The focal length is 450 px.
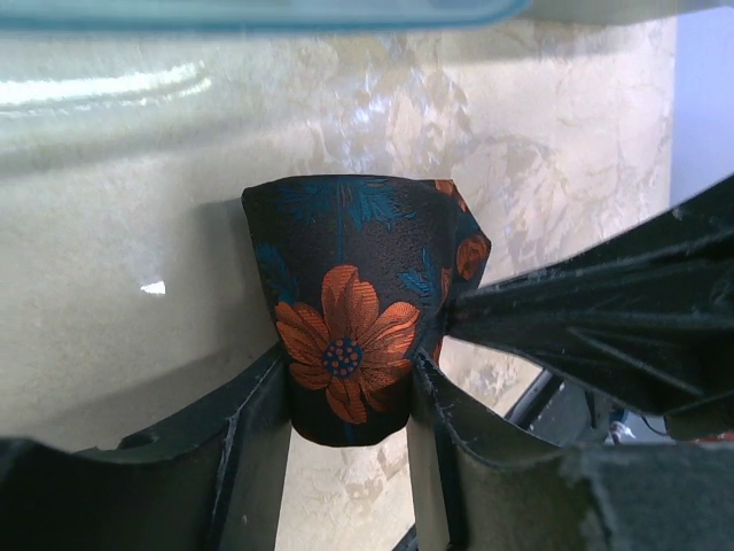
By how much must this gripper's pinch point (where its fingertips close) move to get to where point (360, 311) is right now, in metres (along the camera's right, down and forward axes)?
(0.005, -0.016, -0.033)

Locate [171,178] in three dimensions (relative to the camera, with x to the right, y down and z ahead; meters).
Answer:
(-0.059, -0.029, 0.129)

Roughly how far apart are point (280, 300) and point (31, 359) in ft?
0.204

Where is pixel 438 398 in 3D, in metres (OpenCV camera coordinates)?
(0.014, 0.025, 0.095)

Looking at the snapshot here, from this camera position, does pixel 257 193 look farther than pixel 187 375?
No

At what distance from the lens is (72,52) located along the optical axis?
0.356ft

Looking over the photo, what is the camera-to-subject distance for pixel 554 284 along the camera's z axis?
0.135 metres

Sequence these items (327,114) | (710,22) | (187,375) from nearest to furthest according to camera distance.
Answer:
(187,375) → (327,114) → (710,22)

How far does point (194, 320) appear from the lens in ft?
0.454

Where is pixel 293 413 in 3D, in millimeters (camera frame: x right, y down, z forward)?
(-23, 37, 124)

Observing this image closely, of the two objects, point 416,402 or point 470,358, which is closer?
point 416,402

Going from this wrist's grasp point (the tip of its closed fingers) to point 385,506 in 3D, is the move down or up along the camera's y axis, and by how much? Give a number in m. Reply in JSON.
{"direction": "down", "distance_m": 0.087}

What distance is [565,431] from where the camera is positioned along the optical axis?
14.78 inches

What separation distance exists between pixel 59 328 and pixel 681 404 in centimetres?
18.5

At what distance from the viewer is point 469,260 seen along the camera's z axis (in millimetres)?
189

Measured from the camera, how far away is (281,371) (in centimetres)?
11.6

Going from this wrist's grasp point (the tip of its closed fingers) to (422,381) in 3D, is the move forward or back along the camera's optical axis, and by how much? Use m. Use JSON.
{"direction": "back", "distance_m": 0.041}

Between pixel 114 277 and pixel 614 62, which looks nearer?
pixel 114 277

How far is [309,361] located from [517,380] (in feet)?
0.762

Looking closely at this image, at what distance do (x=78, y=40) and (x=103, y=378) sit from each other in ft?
0.284

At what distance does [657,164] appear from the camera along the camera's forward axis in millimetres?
530

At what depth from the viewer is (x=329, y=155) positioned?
17.0 cm

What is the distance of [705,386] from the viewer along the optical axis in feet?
0.445

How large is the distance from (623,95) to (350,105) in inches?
13.94

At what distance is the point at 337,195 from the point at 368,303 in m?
0.028

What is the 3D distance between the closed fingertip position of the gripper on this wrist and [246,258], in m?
0.047

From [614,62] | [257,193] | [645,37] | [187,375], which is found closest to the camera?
[257,193]
